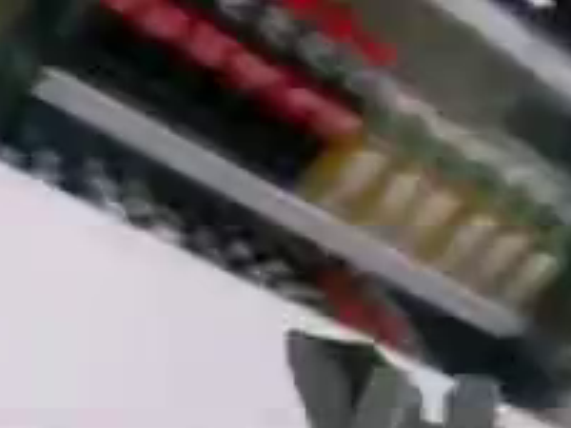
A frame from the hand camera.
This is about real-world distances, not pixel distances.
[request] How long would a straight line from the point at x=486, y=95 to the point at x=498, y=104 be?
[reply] 0.1 ft
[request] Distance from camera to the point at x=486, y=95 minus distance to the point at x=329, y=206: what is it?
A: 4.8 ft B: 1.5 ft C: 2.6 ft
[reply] B
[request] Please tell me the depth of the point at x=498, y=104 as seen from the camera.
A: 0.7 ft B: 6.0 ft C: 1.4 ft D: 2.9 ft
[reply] B
